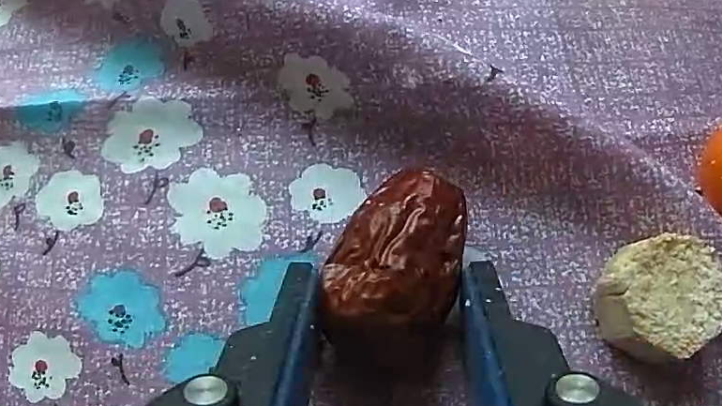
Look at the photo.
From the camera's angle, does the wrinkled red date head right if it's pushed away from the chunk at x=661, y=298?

No

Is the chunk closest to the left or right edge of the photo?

Right

